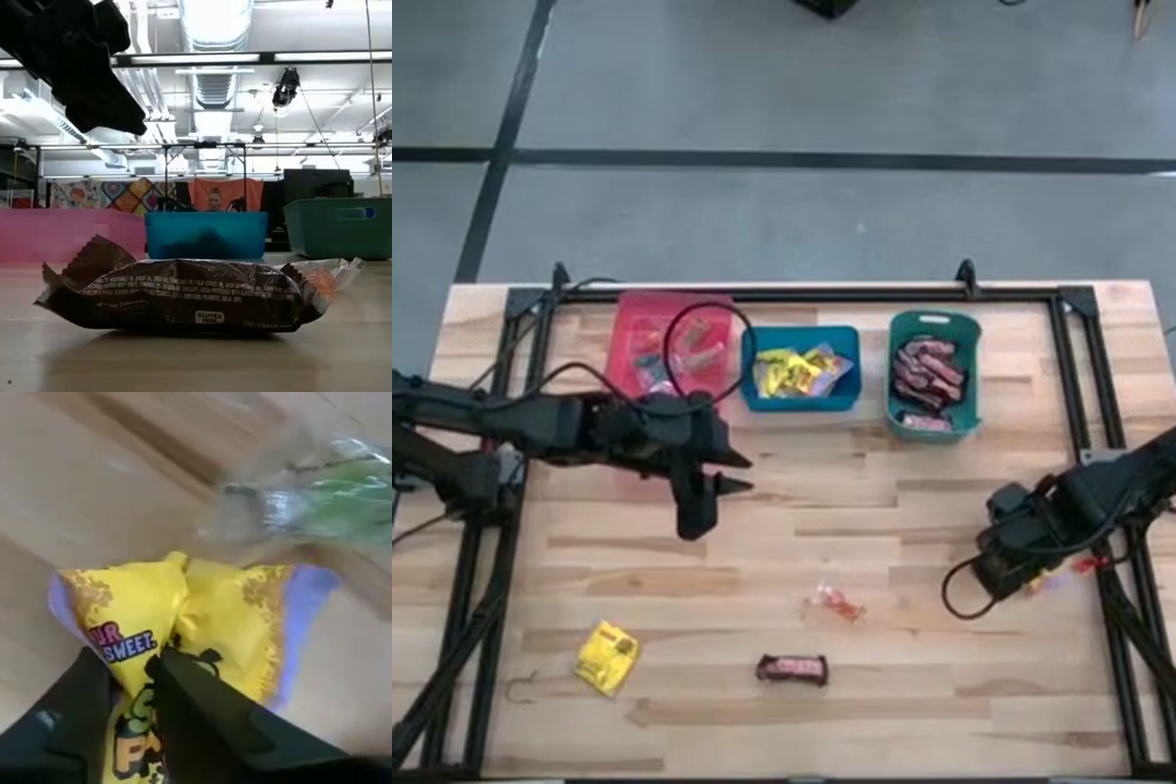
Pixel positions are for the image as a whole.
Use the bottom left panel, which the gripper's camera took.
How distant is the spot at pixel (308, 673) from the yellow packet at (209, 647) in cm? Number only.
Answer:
4.3
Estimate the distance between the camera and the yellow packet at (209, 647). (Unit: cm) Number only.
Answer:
10.2
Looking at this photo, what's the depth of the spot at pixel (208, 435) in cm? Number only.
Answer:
10.2
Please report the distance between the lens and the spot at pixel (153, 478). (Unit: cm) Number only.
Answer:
10.5
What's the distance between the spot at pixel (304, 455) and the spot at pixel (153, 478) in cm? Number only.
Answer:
3.4
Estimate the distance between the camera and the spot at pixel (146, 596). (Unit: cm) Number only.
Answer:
9.4
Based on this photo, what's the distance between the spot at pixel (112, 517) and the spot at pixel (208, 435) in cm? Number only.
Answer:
2.9
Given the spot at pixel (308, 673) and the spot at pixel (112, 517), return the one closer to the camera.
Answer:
spot at pixel (112, 517)
